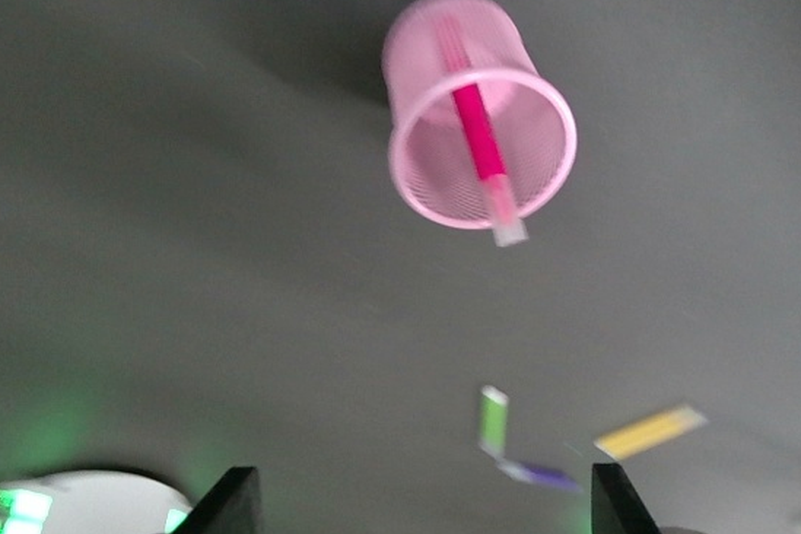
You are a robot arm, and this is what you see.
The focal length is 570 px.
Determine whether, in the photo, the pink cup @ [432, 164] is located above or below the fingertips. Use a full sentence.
The pink cup @ [432, 164] appears above the fingertips in the photo.

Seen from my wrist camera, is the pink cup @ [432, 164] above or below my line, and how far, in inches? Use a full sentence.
In the gripper frame, the vertical correction needed to align with the pink cup @ [432, 164] is 4.6 inches up.

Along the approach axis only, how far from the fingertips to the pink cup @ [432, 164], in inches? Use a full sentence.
To be level with the pink cup @ [432, 164], the gripper must still advance 6.1 inches.

